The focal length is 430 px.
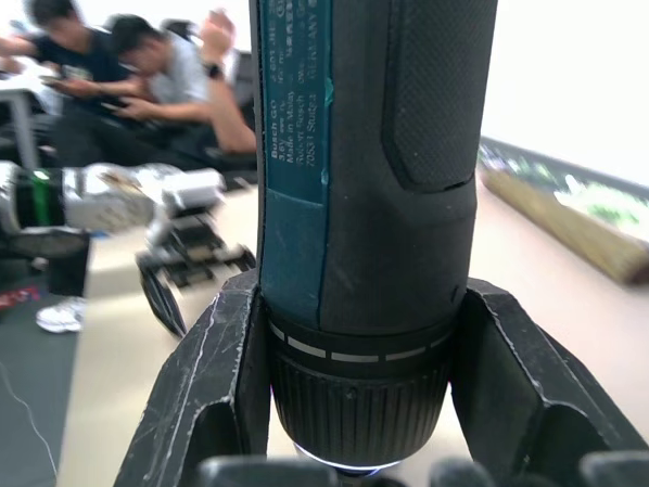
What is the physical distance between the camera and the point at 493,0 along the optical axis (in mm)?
59

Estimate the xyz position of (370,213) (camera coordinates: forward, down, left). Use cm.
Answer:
(6.1, -0.4, -0.7)

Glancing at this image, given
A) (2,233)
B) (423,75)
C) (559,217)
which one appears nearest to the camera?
(423,75)

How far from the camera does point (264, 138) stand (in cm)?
6.6

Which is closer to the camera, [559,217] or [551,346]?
[551,346]

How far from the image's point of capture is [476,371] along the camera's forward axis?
0.07m

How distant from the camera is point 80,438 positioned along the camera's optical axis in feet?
0.92

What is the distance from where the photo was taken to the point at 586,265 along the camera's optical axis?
46.1 centimetres

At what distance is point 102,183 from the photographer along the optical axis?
1.299 ft

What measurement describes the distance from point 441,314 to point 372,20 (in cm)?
4.6

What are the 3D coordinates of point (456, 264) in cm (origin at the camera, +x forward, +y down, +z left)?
(6.9, 0.3, -2.2)

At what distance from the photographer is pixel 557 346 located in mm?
64

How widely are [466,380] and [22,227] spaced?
418 millimetres

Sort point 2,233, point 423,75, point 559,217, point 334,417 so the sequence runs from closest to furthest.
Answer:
point 423,75 < point 334,417 < point 2,233 < point 559,217

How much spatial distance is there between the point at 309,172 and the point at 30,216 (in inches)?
16.01

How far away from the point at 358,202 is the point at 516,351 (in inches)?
1.26

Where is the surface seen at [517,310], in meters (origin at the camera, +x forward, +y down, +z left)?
(0.071, 0.011, -0.032)

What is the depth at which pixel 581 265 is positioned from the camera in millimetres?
460

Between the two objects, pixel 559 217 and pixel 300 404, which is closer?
pixel 300 404

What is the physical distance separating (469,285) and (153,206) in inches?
15.04

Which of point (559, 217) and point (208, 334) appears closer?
point (208, 334)

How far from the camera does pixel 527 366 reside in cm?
6.1

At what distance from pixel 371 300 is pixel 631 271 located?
45.8 cm
